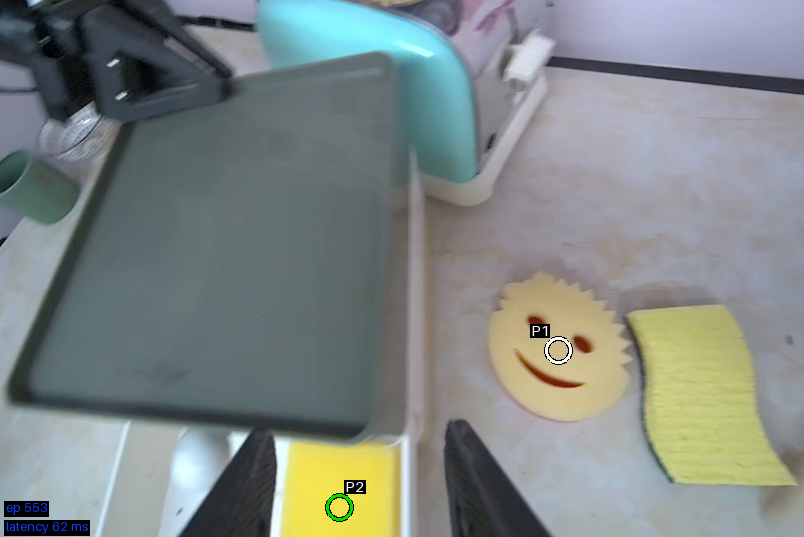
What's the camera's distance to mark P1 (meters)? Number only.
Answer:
0.304
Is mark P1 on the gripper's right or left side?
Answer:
right
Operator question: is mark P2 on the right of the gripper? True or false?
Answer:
false
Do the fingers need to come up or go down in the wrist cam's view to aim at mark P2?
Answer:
down
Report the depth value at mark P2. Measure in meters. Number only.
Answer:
0.233
